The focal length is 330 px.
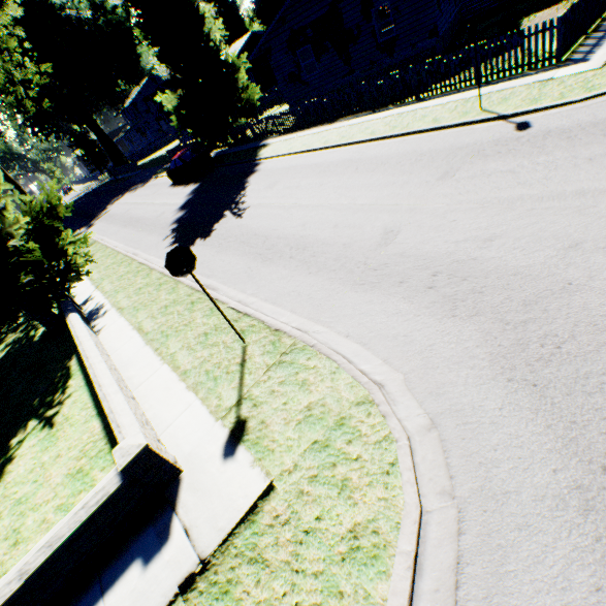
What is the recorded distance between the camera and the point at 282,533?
12.2 ft

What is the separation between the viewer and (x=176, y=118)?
75.4 feet

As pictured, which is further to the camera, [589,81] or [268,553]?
[589,81]

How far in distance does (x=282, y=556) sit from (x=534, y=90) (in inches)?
510

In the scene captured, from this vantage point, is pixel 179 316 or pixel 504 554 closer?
pixel 504 554

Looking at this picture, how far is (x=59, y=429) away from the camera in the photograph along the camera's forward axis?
285 inches

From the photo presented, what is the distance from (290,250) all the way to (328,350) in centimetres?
421

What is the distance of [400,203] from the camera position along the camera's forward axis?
8368 millimetres

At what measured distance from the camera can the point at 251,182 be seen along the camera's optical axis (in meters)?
16.0

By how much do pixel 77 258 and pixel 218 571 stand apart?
10751mm

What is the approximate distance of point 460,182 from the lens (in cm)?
792

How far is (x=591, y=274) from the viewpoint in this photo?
4.66 meters

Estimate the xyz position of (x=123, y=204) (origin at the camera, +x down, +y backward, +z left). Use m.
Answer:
(-8.51, -28.36, 15.59)

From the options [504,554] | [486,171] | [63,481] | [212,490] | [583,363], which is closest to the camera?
[504,554]

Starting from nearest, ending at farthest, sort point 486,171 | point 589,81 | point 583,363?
point 583,363 → point 486,171 → point 589,81

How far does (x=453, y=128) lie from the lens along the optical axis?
34.6 feet

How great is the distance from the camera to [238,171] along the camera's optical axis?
18.9m

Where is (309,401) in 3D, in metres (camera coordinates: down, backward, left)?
(1.46, -4.92, -0.09)

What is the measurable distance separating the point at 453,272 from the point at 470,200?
93.5 inches

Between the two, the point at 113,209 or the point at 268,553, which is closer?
the point at 268,553

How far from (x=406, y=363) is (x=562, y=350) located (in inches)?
72.0

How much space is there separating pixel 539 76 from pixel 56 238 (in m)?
17.5

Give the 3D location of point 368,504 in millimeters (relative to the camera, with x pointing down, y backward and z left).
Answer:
(2187, -3598, -705)
